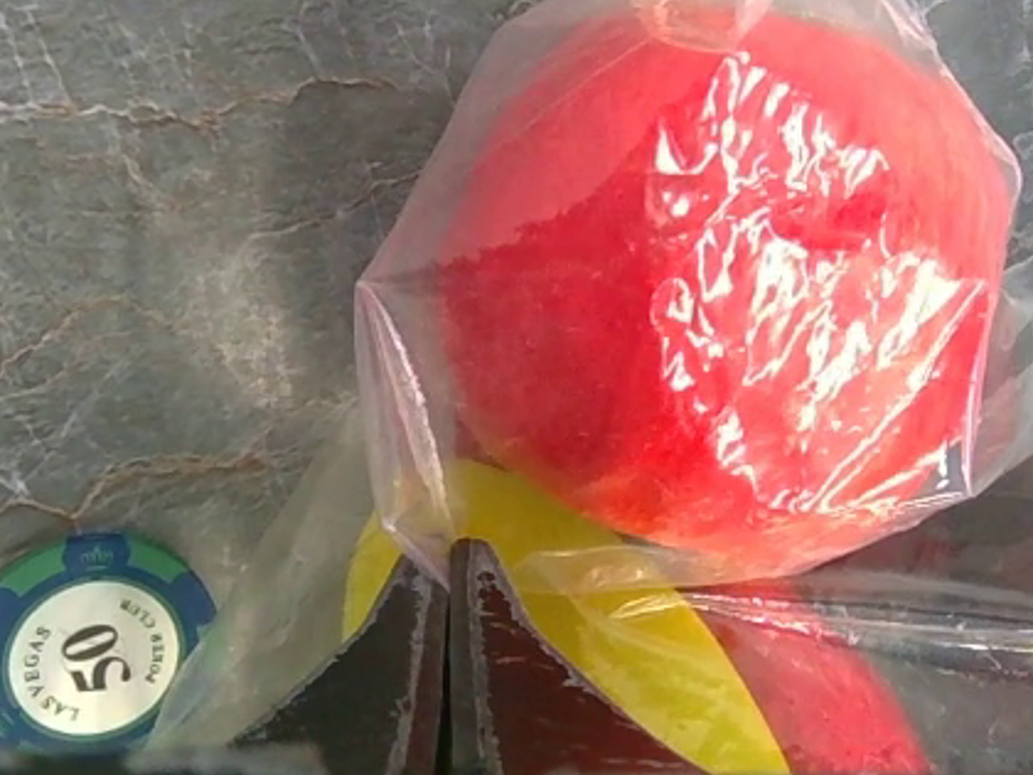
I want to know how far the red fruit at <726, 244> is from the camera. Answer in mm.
134 mm or so.
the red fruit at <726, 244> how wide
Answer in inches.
Best guess: 3.0 in.
